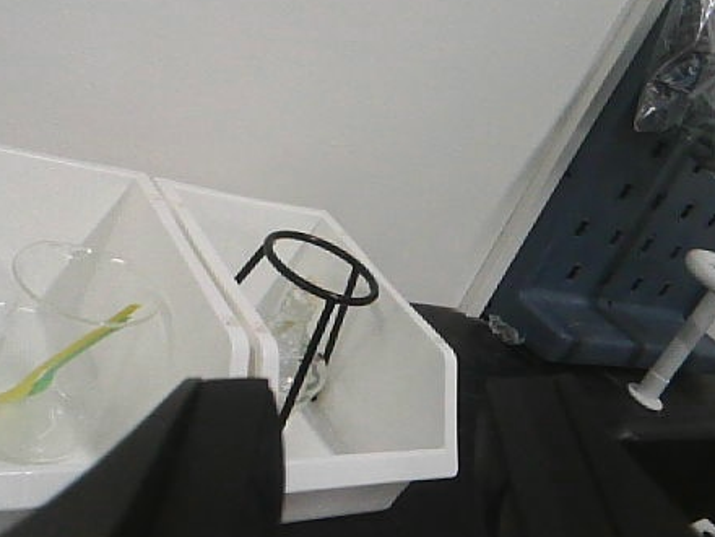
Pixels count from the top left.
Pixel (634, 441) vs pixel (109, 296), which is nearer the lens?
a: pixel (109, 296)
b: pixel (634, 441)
a: pixel (109, 296)
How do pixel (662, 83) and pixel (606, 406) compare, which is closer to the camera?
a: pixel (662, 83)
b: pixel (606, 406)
a: pixel (662, 83)
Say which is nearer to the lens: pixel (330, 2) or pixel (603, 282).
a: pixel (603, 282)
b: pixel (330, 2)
b: pixel (330, 2)
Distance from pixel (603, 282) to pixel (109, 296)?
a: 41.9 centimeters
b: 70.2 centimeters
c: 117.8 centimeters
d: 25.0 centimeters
b: 70.2 centimeters
